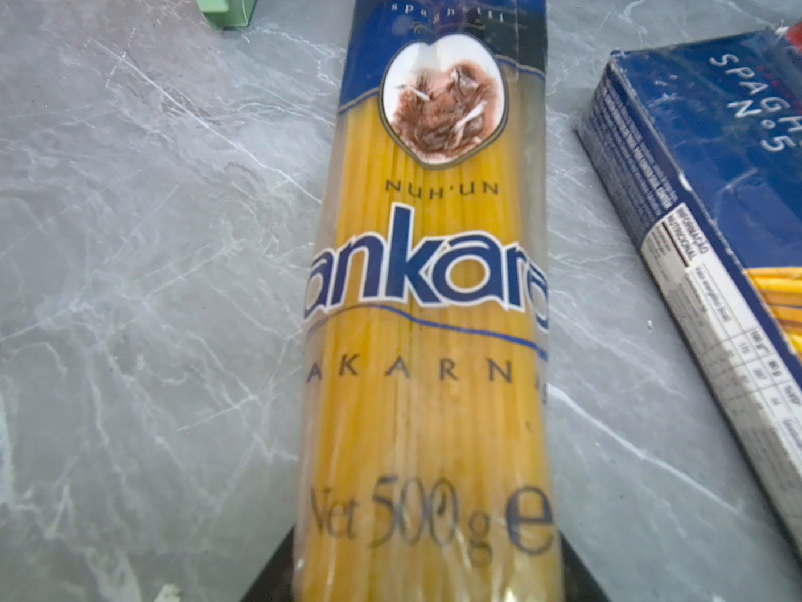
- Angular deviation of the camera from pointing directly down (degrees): 26
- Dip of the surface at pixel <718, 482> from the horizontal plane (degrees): 0
